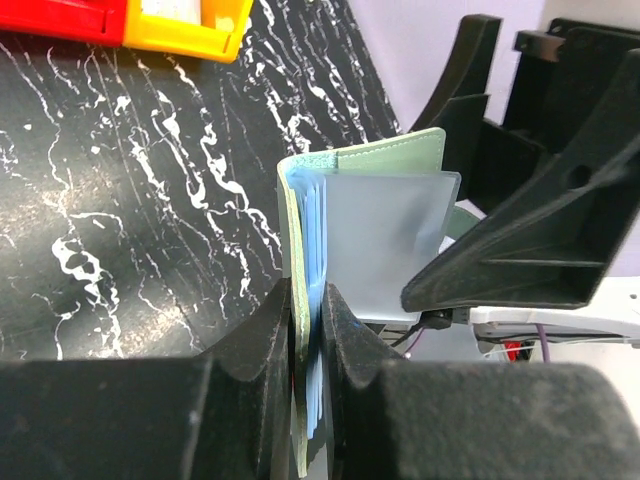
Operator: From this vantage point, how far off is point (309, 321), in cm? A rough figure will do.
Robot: That's 12 centimeters.
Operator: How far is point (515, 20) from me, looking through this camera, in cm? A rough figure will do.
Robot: I'd say 55 centimeters.
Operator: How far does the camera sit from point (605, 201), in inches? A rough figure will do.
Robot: Point (605, 201) sits about 6 inches away.
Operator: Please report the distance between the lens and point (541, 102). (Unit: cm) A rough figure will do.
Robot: I'd estimate 19 centimeters.
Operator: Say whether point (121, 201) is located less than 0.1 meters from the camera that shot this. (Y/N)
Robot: N.
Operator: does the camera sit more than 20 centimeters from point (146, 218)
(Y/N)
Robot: Y.
